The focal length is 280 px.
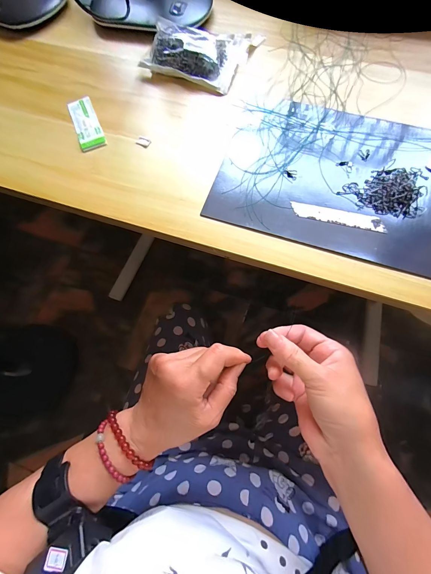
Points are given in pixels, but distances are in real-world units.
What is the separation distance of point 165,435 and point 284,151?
0.34 metres

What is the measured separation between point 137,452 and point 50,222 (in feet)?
3.97

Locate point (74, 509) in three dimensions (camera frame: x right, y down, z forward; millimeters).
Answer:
(-129, 204, 253)

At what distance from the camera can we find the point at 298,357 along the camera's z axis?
0.25m

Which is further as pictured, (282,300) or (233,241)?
(282,300)

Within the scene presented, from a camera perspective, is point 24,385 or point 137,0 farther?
point 24,385

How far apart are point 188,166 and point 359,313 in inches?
38.18

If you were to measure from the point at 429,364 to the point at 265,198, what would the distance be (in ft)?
3.59

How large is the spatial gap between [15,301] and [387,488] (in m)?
1.38

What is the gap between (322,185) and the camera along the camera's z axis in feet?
1.04

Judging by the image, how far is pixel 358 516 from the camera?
0.743ft

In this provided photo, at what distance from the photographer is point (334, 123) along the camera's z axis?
0.35m

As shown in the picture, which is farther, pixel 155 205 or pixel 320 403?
pixel 155 205

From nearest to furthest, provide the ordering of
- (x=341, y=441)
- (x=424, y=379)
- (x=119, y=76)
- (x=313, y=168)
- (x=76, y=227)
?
(x=341, y=441) < (x=313, y=168) < (x=119, y=76) < (x=424, y=379) < (x=76, y=227)

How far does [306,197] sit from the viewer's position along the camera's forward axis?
0.31 m

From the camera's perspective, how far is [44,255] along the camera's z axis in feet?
4.03

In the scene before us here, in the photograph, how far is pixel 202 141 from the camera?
0.34m

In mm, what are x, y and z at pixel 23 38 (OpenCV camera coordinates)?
(-303, -391, 437)

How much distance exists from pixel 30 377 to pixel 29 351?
0.10 meters

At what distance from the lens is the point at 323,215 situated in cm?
30.2

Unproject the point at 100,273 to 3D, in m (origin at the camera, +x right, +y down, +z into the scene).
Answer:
(-0.485, -0.058, 1.174)

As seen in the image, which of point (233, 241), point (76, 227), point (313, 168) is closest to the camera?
point (233, 241)

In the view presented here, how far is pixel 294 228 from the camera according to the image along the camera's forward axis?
0.30m
